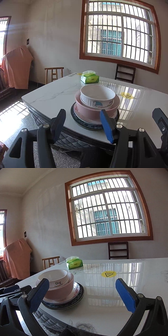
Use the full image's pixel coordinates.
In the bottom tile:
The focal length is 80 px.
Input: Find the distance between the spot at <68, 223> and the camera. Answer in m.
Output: 1.454 m
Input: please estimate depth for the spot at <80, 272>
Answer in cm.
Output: 55.9 cm
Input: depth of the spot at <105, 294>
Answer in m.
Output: 0.285 m
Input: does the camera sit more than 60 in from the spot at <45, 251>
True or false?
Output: true
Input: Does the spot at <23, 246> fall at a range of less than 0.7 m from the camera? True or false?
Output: false
